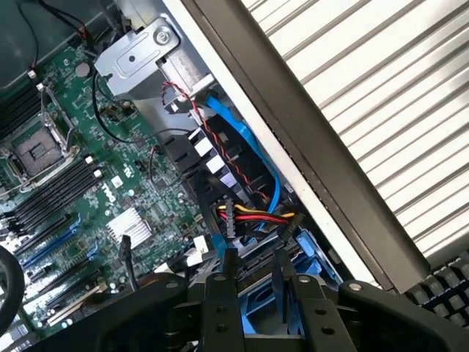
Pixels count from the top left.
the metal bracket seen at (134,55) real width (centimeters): 5
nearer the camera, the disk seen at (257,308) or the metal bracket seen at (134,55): disk
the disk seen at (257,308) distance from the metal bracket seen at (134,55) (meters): 0.26
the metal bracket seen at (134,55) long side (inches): 3
